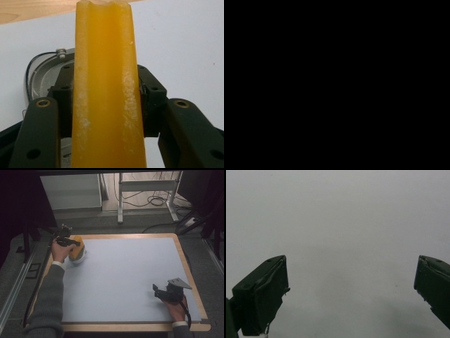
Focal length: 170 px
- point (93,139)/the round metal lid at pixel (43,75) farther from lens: the round metal lid at pixel (43,75)
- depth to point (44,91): 16.2 cm
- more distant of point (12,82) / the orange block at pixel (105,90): point (12,82)
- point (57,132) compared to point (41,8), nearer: point (57,132)
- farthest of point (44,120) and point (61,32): point (61,32)
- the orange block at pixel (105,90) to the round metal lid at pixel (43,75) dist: 10.5 cm
